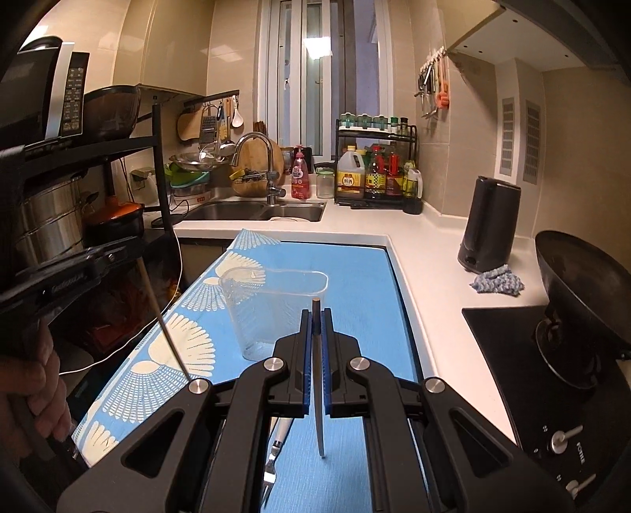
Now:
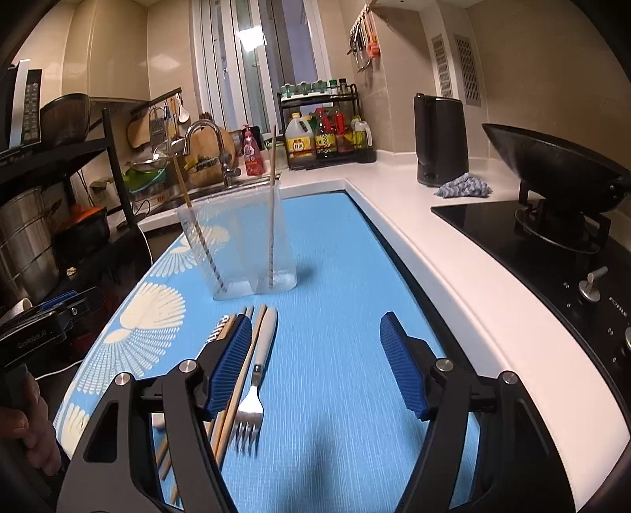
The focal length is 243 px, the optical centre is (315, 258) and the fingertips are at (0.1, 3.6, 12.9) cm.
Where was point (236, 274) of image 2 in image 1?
[267, 332]
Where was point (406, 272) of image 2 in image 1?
[420, 371]
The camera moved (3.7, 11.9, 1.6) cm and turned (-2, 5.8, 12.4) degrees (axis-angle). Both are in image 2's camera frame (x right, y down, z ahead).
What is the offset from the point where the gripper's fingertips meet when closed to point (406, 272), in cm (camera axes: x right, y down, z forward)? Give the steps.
Match in image 1: (420, 371)
Lens distortion: too large to triangulate
Depth ≈ 34.5 cm
Right of the camera ≈ 13.6 cm
Down from the camera ≈ 2.1 cm
Offset = (right, down, depth) − fingertips = (13.6, 2.1, 34.5) − (0.1, 3.6, 12.9) = (13.5, -1.5, 21.6) cm
Between the fingers? no
